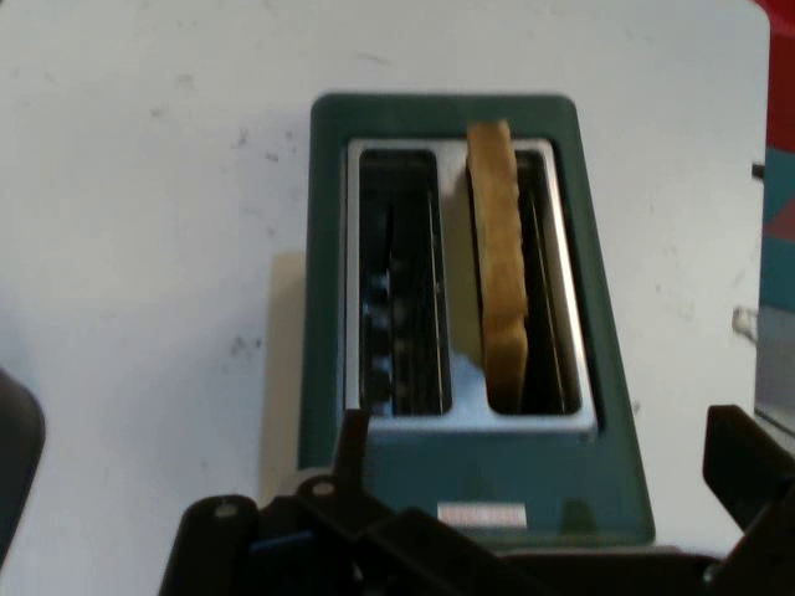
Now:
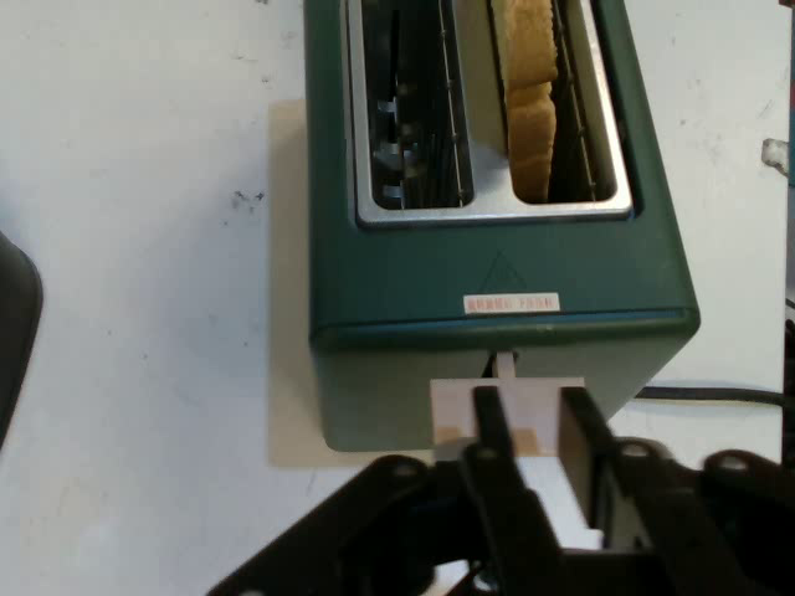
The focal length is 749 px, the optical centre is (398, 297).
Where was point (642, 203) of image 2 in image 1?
[605, 421]
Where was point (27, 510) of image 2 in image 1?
out of view
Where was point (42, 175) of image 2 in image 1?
[54, 316]
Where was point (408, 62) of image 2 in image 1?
[402, 242]
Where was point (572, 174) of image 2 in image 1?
[545, 374]
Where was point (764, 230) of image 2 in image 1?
[733, 399]
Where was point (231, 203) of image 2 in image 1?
[231, 349]
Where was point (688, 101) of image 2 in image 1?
[664, 268]
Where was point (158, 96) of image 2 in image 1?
[170, 242]
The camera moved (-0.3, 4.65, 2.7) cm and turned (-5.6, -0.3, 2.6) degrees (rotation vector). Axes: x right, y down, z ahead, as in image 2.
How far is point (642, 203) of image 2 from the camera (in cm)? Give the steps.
Same point in image 1: (605, 421)
Lens distortion: small
With the camera's turn undone = (605, 421) rotated by (5.6, 0.3, -2.6) degrees = (611, 337)
Parallax in y = 337 - 203 = 134 px
Pixels from centre = 337 - 297 = 40 px
Depth = (focal length * move down - pixels from centre * move ahead) / parallax = (749 * 4.65 - 40 * 2.7) / 134 = (3482.85 - 108) / 134 = 3374.85 / 134 = 25.2 cm
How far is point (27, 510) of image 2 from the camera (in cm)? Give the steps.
Same point in image 1: out of view, so can't triangulate
Estimated depth ≈ 36.7 cm
